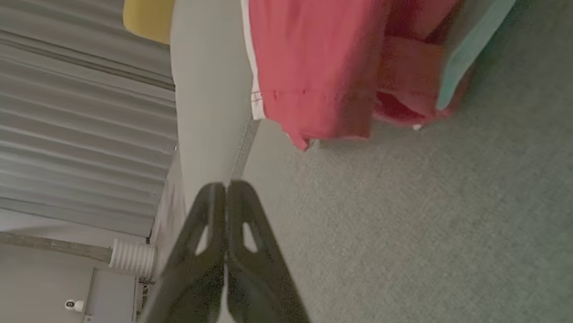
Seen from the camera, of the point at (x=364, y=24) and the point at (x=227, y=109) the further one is the point at (x=227, y=109).
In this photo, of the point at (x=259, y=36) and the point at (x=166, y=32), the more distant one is the point at (x=166, y=32).
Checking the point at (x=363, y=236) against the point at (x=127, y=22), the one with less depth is the point at (x=363, y=236).
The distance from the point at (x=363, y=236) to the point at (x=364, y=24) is 11.8 centimetres.
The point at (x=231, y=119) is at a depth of 69.5 centimetres.
